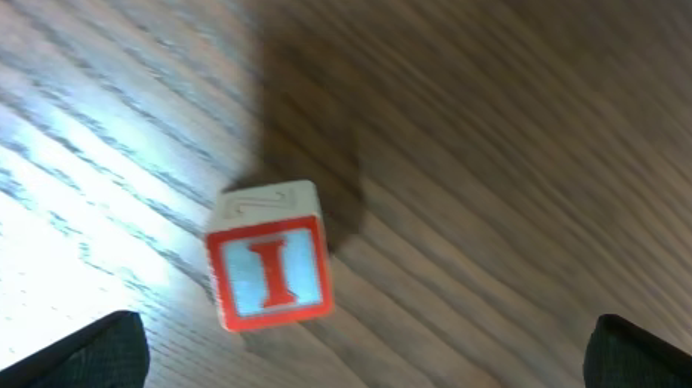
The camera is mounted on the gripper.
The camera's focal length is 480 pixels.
In the photo, the block located at (x=267, y=252) is found to the left of the gripper.
The forward offset of the block located at (x=267, y=252) from the gripper's fingertips along the approach axis is 30 mm.
